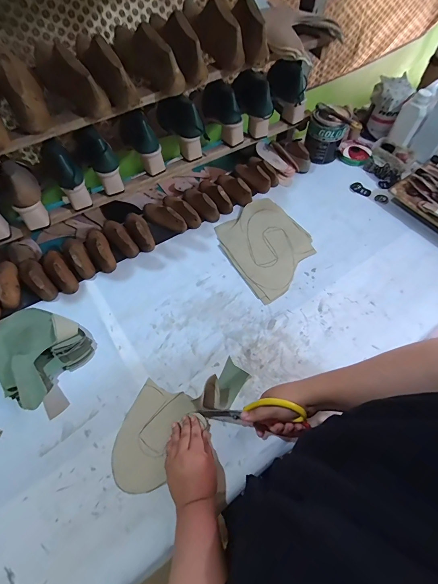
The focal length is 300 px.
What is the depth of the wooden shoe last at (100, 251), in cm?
76.0
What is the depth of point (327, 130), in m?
0.857
